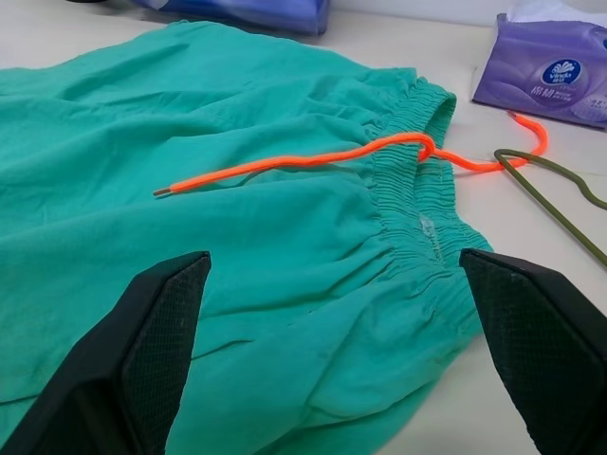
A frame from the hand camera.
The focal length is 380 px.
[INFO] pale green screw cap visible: no
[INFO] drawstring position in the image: x=313, y=159
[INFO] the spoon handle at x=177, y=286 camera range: not in this picture
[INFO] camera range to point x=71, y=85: 0.284 meters
